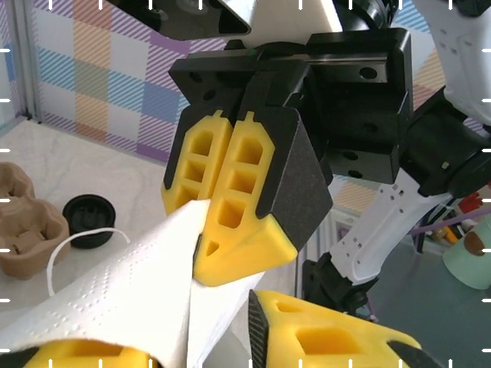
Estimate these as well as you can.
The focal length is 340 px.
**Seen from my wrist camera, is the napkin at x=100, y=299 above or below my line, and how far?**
up 2.0 cm

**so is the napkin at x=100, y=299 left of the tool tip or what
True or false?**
true

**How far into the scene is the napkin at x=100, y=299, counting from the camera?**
6.9 cm

